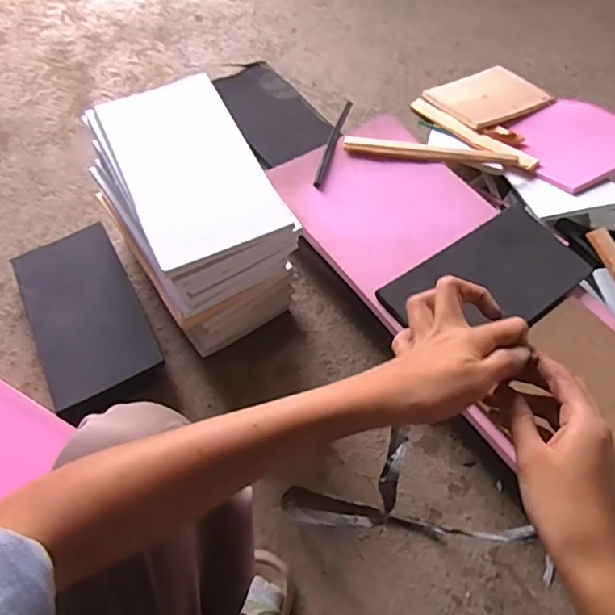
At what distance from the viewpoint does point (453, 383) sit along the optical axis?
0.316 m

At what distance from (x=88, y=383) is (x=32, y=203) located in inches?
15.69

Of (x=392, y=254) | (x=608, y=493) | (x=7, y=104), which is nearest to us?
(x=608, y=493)

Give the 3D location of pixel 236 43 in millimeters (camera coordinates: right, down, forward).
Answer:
(-157, -586, 1174)

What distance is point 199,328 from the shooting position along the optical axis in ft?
2.454

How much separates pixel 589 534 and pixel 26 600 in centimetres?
27.4

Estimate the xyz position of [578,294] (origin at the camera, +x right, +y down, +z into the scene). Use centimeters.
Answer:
(37.7, -2.0, 76.5)

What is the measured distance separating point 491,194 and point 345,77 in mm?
401

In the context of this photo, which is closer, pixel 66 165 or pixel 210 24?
pixel 66 165

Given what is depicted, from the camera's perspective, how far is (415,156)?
890 mm

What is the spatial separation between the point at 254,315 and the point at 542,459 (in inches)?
21.39

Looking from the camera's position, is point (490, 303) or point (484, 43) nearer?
point (490, 303)

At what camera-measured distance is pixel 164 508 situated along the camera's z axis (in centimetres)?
31.3

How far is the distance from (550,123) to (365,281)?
50.8 cm

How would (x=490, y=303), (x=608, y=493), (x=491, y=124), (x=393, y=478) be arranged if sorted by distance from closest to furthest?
1. (x=608, y=493)
2. (x=490, y=303)
3. (x=393, y=478)
4. (x=491, y=124)

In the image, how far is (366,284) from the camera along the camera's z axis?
2.421ft

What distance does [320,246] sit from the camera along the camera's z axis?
0.787 meters

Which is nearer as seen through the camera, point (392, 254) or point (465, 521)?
point (465, 521)

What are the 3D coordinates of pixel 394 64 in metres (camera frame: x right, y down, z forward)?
(0.181, -0.511, 1.125)

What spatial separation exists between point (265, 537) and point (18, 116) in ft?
3.100

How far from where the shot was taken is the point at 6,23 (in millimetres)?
1207

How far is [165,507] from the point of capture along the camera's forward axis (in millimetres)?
312

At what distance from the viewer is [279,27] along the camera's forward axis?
1203 mm
